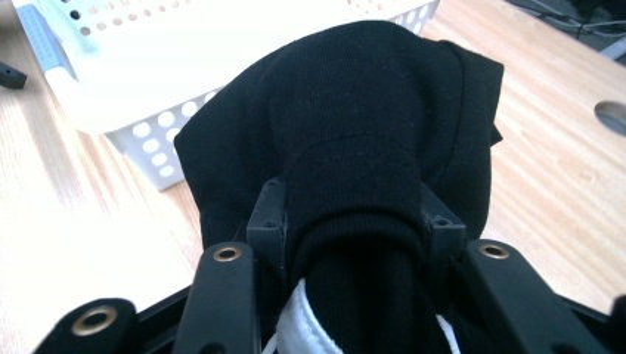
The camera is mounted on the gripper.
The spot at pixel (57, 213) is 0 in above the tabletop.
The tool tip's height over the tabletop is 5 in.
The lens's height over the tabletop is 9 in.
